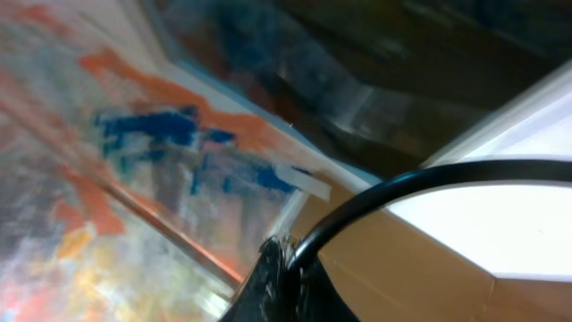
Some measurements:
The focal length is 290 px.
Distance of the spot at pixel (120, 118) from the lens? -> 1045mm
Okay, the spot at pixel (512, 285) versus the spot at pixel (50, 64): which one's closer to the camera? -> the spot at pixel (512, 285)
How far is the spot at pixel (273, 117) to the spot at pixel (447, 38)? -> 797mm
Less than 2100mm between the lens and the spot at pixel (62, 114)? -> yes
